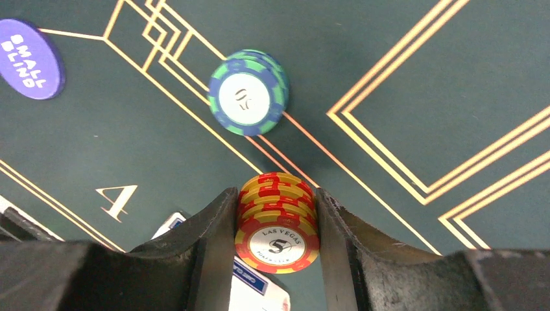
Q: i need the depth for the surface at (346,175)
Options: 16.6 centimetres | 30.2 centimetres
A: 16.6 centimetres
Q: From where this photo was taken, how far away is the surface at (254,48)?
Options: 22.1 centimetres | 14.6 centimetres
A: 14.6 centimetres
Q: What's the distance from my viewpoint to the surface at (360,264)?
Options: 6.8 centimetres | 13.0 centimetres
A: 6.8 centimetres
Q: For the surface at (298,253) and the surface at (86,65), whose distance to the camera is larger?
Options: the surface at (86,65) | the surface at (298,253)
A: the surface at (86,65)
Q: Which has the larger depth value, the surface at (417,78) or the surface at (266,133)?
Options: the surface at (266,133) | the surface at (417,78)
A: the surface at (266,133)
